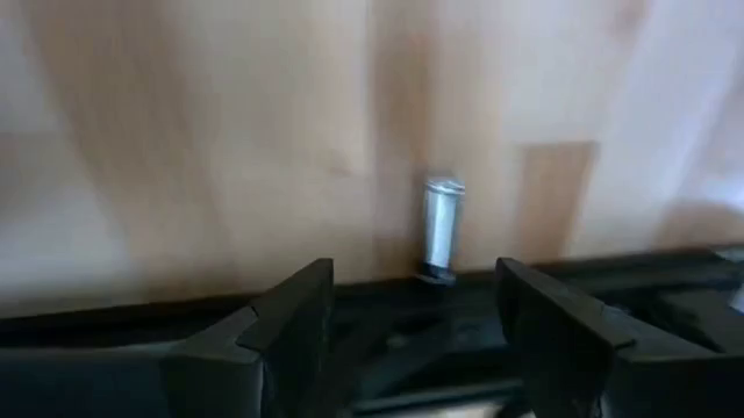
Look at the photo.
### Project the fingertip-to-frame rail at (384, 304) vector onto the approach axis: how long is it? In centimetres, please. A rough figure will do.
about 3 cm

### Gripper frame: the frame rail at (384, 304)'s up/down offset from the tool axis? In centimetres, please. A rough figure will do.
down 3 cm

